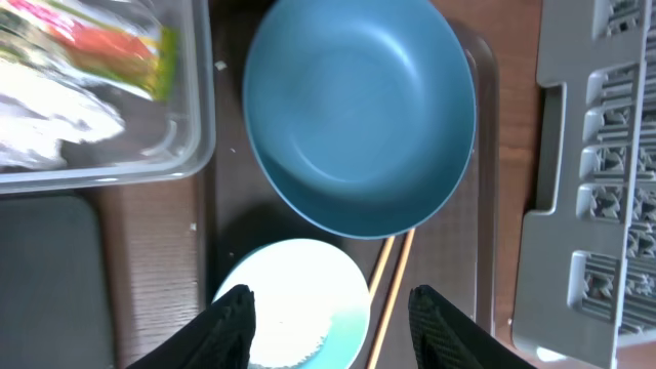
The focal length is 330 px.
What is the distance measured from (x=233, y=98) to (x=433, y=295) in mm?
222

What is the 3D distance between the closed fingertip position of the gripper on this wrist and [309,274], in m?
0.19

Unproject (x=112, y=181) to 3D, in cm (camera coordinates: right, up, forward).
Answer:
(-14.7, 0.2, 22.2)

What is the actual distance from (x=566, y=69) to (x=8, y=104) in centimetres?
48.5

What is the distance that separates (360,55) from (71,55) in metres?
0.21

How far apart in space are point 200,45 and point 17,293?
0.20m

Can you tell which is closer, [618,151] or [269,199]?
[269,199]

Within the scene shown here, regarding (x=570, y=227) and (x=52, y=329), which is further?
(x=570, y=227)

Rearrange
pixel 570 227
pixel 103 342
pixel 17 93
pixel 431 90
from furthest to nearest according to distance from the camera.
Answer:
pixel 570 227
pixel 431 90
pixel 103 342
pixel 17 93

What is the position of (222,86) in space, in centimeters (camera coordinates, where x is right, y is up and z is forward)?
(-8.2, 7.5, 25.3)

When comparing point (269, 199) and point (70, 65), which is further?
point (269, 199)

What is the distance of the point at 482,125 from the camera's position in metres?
0.36

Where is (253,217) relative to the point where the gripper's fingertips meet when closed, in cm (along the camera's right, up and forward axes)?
(-6.1, 0.8, 17.2)

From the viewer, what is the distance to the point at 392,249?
0.32 m

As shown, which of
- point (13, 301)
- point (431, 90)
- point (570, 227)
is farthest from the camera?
point (570, 227)

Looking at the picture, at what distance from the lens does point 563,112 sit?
367 mm

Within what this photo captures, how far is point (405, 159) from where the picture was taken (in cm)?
31.6

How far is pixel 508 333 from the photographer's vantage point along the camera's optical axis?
398 mm

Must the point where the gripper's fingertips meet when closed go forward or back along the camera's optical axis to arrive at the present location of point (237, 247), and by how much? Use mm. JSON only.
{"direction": "forward", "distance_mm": 167}

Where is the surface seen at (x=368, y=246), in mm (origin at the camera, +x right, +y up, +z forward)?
(35, -57, 311)

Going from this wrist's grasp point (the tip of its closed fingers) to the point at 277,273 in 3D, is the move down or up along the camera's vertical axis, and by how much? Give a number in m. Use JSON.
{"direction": "down", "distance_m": 0.037}

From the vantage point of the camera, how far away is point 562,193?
1.189 ft

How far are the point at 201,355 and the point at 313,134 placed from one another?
0.23 m

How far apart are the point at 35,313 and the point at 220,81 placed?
19.7 centimetres

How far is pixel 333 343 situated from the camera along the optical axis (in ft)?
0.90

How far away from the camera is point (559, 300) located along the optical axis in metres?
0.35

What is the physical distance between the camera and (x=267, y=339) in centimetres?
26.4
